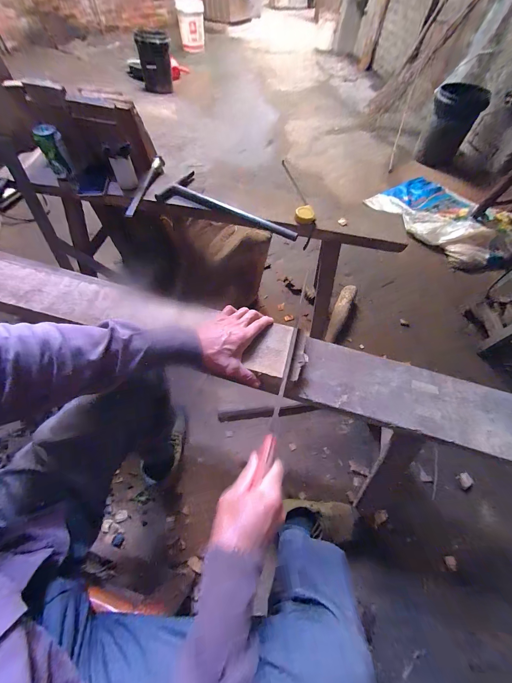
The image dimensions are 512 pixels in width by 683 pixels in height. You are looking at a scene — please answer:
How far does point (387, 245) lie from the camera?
73.9 centimetres

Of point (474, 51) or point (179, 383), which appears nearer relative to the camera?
point (179, 383)

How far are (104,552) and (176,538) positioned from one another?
0.591 ft

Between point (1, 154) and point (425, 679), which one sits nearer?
point (425, 679)

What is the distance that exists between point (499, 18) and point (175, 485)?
116.87 inches

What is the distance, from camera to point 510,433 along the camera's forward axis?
1.481ft

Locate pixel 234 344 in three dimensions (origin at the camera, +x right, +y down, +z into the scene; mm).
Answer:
(-36, 4, 430)

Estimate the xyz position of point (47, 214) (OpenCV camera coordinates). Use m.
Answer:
(-0.675, -0.410, 0.844)

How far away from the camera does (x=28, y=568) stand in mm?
301

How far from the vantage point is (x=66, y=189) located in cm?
78.2

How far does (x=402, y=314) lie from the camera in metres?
1.270

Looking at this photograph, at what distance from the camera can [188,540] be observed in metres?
0.721

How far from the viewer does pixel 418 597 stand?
2.242 ft

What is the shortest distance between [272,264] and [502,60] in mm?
2131

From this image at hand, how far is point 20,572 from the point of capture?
0.292 m

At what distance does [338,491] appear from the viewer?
2.639ft

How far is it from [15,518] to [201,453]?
52.4 centimetres

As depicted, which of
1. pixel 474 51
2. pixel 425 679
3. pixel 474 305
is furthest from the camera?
pixel 474 51

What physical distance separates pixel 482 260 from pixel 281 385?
1.469 metres

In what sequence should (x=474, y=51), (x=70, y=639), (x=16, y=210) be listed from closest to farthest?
1. (x=70, y=639)
2. (x=16, y=210)
3. (x=474, y=51)

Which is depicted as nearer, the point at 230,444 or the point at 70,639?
the point at 70,639

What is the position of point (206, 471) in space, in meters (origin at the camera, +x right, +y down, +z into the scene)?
(-0.154, 0.408, 0.819)

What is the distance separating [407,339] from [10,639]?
138.4 cm
